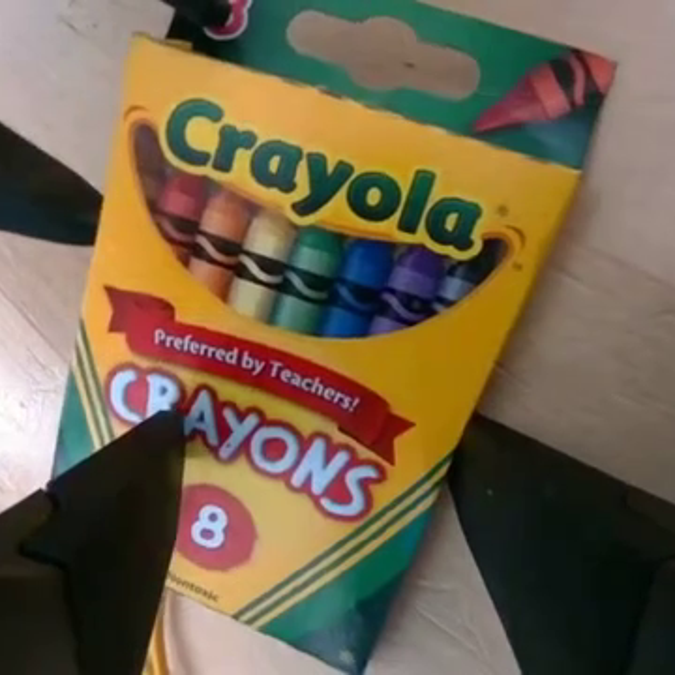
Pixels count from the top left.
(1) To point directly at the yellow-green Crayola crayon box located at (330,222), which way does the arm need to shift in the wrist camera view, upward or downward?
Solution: up
